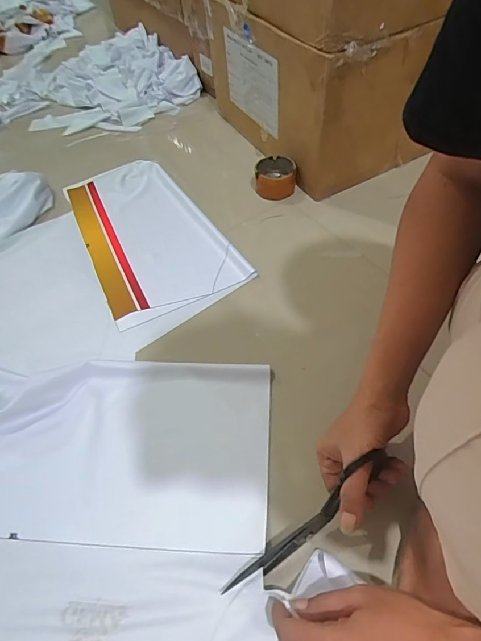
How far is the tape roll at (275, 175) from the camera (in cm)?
81.0
